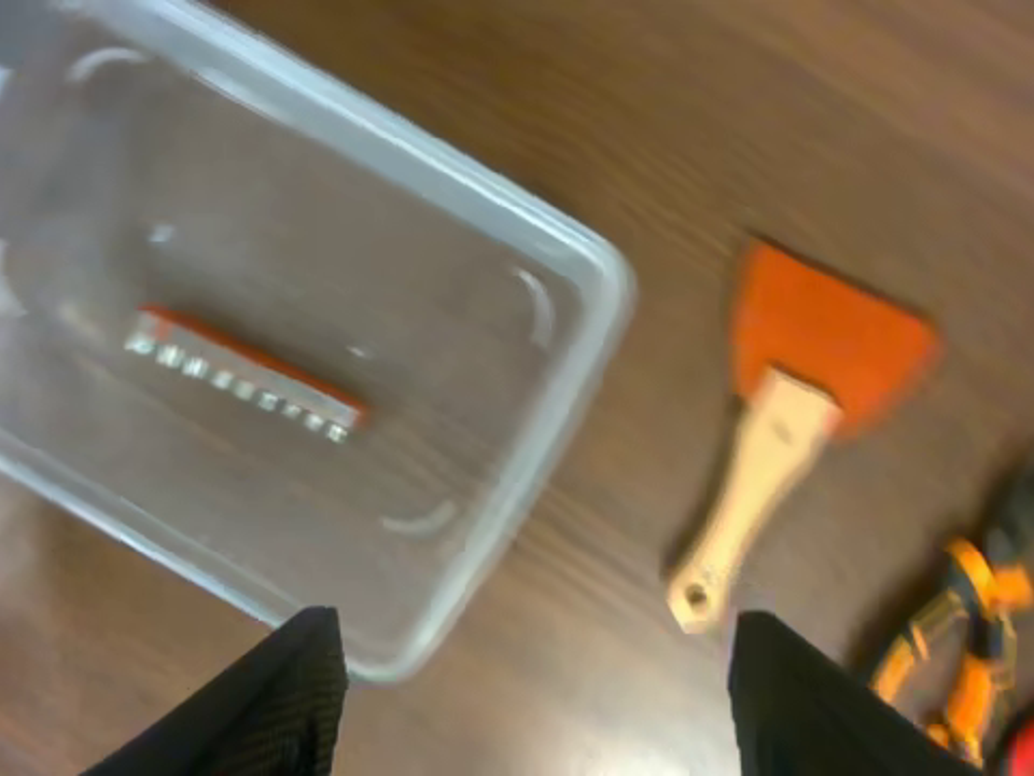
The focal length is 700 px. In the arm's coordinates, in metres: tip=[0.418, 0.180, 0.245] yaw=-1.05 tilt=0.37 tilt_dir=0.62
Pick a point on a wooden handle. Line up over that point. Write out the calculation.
Wooden handle: at (789, 419)
Going straight down, the gripper lands at: (550, 424)
Gap right in the picture ≈ 0.113 m
Gap up in the picture ≈ 0.006 m
Picture right, in the arm's axes = (cos(yaw), sin(yaw)) = (cos(-1.05), sin(-1.05)) = (0.498, -0.867)
Picture up, in the arm's axes = (-sin(yaw), cos(yaw)) = (0.867, 0.498)
Move = gap right * picture right + gap up * picture up = 0.113 * (0.498, -0.867) + 0.006 * (0.867, 0.498) = (0.061, -0.095) m
Goal = tip + move = (0.418, 0.180) + (0.061, -0.095) = (0.479, 0.085) m
Distance to move = sqrt(0.061^2 + (-0.095)^2) = 0.113 m
Already lined up (within 0.02 m)? 0.113 >= 0.02, so no
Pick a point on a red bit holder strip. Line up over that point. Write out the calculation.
Red bit holder strip: at (169, 337)
Going straight down, the gripper lands at: (550, 424)
Gap right in the picture ≈ -0.193 m
Gap up in the picture ≈ 0.043 m
Picture right, in the arm's axes = (cos(yaw), sin(yaw)) = (cos(-1.05), sin(-1.05)) = (0.498, -0.867)
Picture up, in the arm's axes = (-sin(yaw), cos(yaw)) = (0.867, 0.498)
Move = gap right * picture right + gap up * picture up = -0.193 * (0.498, -0.867) + 0.043 * (0.867, 0.498) = (-0.059, 0.189) m
Goal = tip + move = (0.418, 0.180) + (-0.059, 0.189) = (0.359, 0.369) m
Distance to move = sqrt((-0.059)^2 + 0.189^2) = 0.198 m
Already lined up (within 0.02 m)? 0.198 >= 0.02, so no
